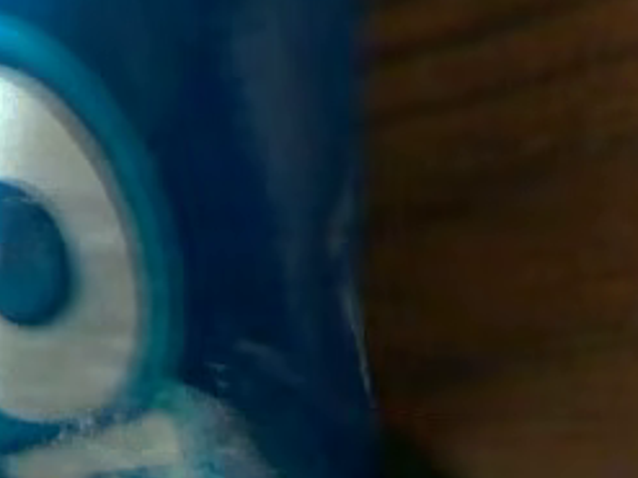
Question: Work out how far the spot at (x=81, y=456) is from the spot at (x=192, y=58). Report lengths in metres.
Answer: 0.037 m

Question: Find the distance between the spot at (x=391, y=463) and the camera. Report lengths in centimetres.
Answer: 9.2 cm

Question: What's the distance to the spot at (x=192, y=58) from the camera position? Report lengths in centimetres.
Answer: 6.8 cm

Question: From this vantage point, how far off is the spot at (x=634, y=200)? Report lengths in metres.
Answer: 0.086 m

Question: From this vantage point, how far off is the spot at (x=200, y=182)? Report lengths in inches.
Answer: 2.8 in

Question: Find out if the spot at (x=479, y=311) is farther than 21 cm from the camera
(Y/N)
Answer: N

